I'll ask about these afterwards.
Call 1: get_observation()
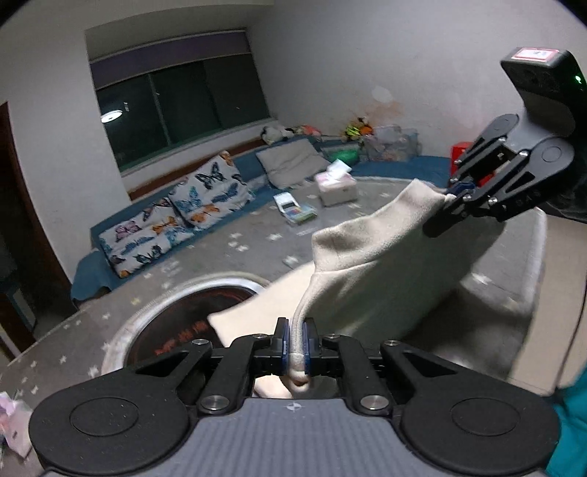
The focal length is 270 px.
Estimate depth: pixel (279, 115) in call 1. 3.11 meters or so.
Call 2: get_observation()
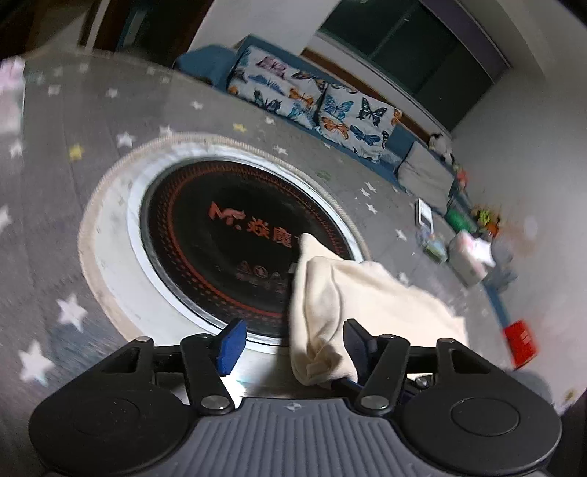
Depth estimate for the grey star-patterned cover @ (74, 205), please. 0.16 meters.
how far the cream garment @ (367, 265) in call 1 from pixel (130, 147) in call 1 Straight line: 2.94 meters.
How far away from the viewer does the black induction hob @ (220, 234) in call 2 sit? Approximately 0.23 meters.
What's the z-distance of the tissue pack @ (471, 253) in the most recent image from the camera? I'd say 0.48 meters.
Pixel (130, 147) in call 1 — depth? The depth is 2.26 meters.
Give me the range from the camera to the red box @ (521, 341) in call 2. Around 1.27 meters.
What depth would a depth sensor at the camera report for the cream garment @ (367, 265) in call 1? Roughly 0.17 meters.
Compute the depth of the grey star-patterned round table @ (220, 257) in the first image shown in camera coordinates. The depth is 0.55 meters.
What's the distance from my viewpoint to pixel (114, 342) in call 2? It's about 0.13 meters away.
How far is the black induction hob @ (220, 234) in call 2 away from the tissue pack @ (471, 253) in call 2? approx 0.50 meters
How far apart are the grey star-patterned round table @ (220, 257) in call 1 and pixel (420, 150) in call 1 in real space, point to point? Estimated: 2.16 meters.
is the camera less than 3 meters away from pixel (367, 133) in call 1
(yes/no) Yes
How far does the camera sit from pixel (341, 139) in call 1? I'd say 2.46 meters.
